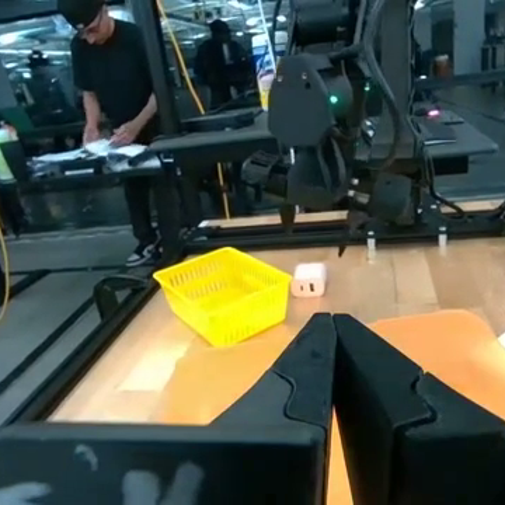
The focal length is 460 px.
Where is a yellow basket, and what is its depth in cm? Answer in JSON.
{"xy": [229, 309], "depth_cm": 48.1}
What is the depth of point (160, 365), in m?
0.487
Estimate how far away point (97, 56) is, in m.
2.166
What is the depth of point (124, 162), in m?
2.052
